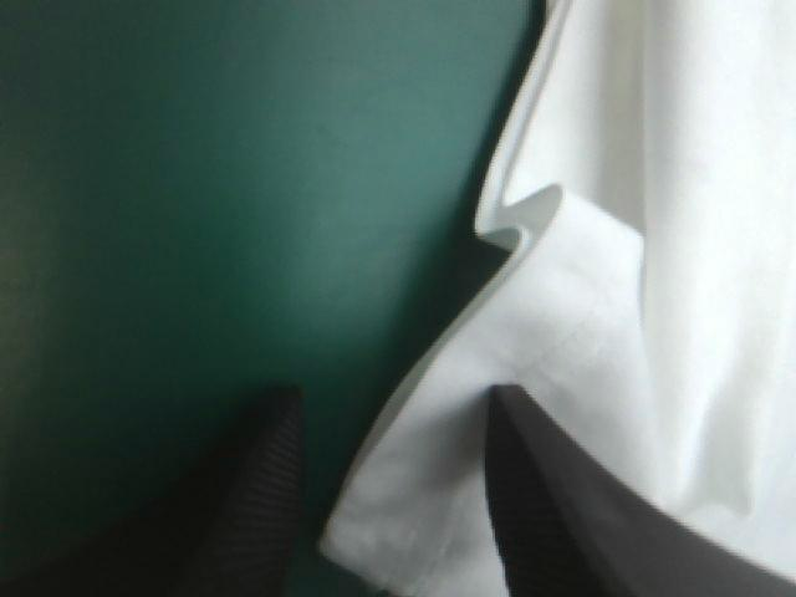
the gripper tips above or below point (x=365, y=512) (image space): Above.
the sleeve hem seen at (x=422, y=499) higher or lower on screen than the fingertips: Lower.
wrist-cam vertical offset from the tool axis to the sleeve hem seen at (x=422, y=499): 1.4 cm down.
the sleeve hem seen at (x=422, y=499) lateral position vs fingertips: 0.4 cm to the right.
